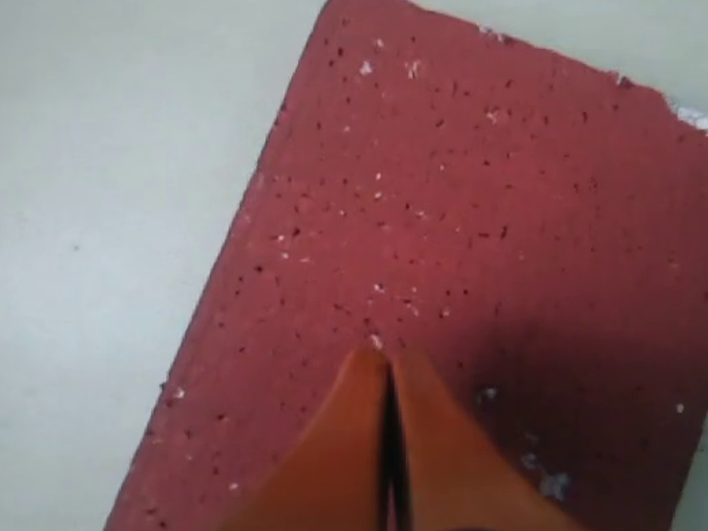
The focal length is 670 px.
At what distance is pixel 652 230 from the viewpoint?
0.531 ft

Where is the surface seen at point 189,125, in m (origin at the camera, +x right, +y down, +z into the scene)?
(-0.053, -0.045, 0.218)

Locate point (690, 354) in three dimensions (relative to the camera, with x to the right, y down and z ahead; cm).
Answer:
(8.1, 2.1, 16.1)

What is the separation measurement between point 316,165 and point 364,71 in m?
0.026

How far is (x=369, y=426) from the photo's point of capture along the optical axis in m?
0.089

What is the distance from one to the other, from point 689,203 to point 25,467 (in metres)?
0.207

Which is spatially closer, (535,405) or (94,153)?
(535,405)

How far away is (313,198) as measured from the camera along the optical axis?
164mm

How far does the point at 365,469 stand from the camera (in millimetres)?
80

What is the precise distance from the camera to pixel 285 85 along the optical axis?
217mm

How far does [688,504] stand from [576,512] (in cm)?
6.9

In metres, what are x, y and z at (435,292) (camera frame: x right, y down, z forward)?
(0.020, 0.006, 0.163)

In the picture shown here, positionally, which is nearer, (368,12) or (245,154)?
(368,12)

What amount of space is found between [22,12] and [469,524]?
224mm

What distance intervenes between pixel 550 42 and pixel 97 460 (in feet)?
0.640

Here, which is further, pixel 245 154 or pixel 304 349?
pixel 245 154

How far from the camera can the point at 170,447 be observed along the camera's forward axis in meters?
0.163

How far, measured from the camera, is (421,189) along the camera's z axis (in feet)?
0.535

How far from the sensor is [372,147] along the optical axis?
0.537 feet

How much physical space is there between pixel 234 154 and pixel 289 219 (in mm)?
63

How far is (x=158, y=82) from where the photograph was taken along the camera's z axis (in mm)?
219
